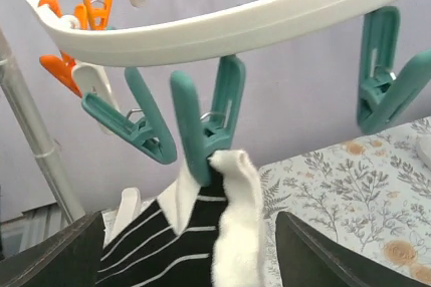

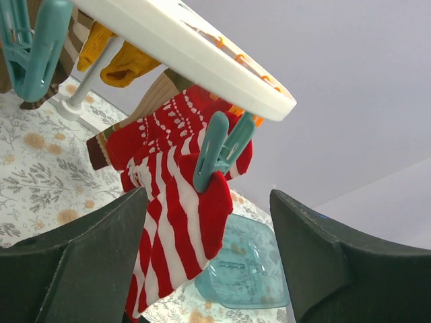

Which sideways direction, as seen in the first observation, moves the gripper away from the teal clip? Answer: left
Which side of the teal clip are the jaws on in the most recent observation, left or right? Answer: right
